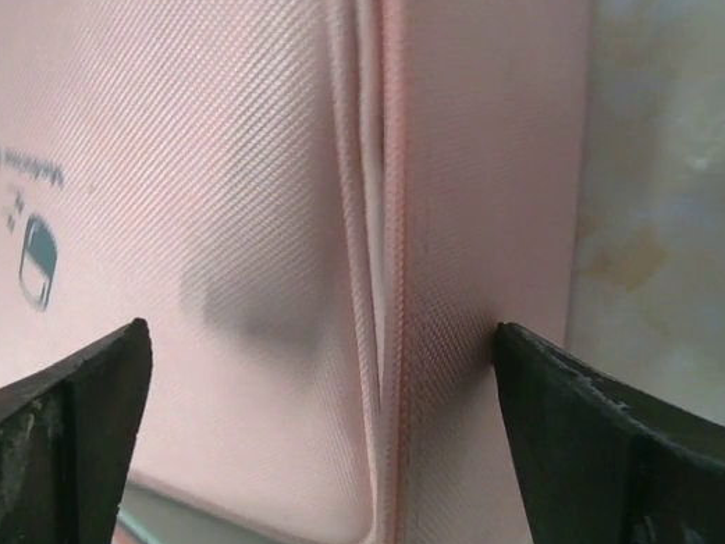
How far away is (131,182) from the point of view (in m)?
0.160

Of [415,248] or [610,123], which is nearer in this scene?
[415,248]

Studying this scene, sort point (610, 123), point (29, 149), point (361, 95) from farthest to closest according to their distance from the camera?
point (29, 149)
point (610, 123)
point (361, 95)

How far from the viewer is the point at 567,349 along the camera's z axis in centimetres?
18.5

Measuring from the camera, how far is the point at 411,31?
0.108 metres

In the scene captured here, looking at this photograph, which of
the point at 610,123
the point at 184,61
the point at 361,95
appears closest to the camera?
the point at 361,95

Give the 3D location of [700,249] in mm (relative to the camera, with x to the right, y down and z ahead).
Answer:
(86, -6, 156)

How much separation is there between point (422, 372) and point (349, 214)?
0.035 m

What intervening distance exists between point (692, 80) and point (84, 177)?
16.8 centimetres

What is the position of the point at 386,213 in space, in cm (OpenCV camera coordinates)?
(0.4, -1.1, 11.5)

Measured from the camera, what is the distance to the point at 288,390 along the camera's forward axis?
155mm

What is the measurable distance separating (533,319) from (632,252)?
0.034m

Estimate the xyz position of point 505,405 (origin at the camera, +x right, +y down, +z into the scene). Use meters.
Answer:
(0.033, 0.031, 0.143)

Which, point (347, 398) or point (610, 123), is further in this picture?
point (610, 123)

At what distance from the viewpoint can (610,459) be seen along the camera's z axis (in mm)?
91

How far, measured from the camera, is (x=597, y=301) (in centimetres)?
17.6

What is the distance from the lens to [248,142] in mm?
129

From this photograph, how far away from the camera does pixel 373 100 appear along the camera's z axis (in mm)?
112

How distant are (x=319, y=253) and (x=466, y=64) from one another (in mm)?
50

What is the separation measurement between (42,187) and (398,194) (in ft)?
0.458

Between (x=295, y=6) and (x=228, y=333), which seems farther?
(x=228, y=333)

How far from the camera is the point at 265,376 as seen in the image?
156 millimetres
